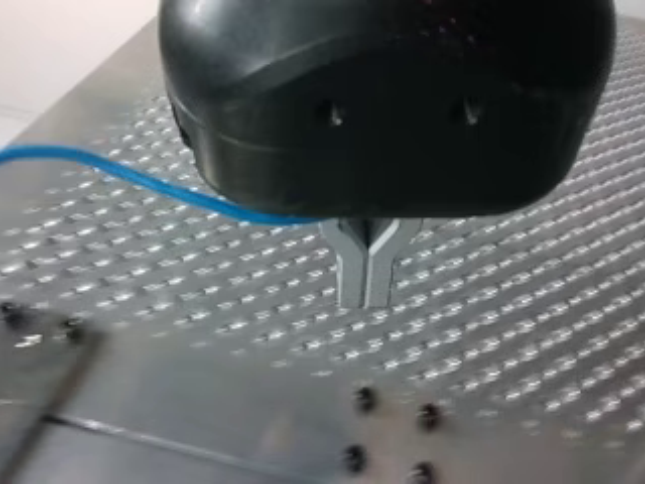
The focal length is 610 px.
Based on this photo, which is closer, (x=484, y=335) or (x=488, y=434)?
(x=488, y=434)

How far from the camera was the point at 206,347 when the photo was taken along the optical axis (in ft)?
0.962

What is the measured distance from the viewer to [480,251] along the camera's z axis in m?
0.382

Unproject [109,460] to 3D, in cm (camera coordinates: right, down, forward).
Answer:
(-8.5, 8.8, 24.3)

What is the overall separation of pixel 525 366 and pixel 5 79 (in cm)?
162.1

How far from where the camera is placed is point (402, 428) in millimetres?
274

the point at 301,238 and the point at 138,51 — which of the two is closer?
the point at 301,238

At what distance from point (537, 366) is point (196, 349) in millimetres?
173

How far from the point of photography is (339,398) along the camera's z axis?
0.282 meters

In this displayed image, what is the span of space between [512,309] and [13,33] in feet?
4.975

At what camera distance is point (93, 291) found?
0.310m

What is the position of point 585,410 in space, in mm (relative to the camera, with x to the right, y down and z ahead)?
(128, 82, 298)

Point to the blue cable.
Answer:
(85, 160)

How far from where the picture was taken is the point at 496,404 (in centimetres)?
29.3

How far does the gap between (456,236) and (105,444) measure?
24.0cm

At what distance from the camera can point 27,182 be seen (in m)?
0.368

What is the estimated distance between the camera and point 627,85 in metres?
0.612

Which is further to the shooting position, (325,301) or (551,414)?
(325,301)
